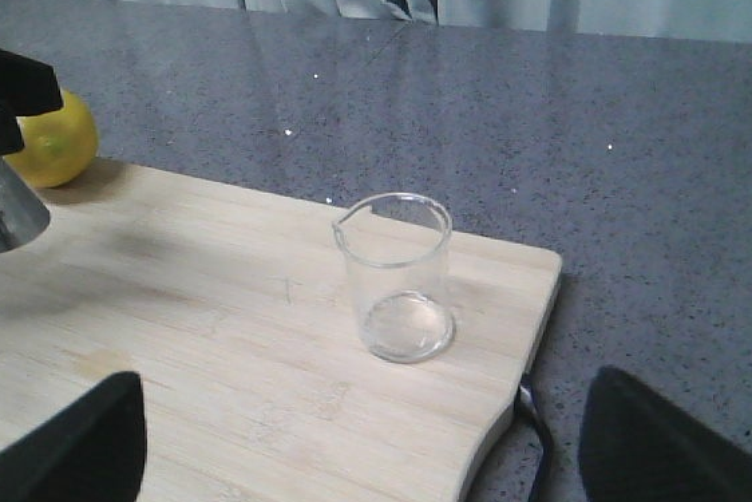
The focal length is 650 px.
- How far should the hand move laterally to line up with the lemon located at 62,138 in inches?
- Left by 7.3 inches.
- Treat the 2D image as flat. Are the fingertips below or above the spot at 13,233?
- Below.
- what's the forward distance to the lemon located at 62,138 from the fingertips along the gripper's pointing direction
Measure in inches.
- About 11.8 inches.
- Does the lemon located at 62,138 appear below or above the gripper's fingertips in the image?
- Above.
